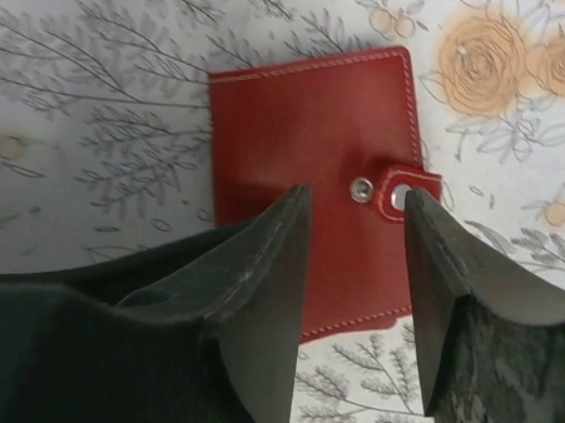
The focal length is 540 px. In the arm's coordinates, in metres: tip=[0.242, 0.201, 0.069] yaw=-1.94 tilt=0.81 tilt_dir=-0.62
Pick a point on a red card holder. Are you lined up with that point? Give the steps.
Red card holder: pixel (316, 118)
Going straight down, the gripper lands at: (321, 170)
Gap right in the image ≈ -0.002 m
Gap up in the image ≈ 0.019 m
Image right, in the arm's axes = (cos(yaw), sin(yaw)) = (cos(-1.94), sin(-1.94)) = (-0.361, -0.933)
Image up, in the arm's axes = (-sin(yaw), cos(yaw)) = (0.933, -0.361)
Move = gap right × image right + gap up × image up = -0.002 × (-0.361, -0.933) + 0.019 × (0.933, -0.361) = (0.018, -0.005) m
New position = tip + move = (0.242, 0.201) + (0.018, -0.005) = (0.260, 0.196) m
Distance to move = √(0.018² + (-0.005)²) = 0.019 m
Lined up (within 0.02 m)? 0.019 < 0.02, so yes
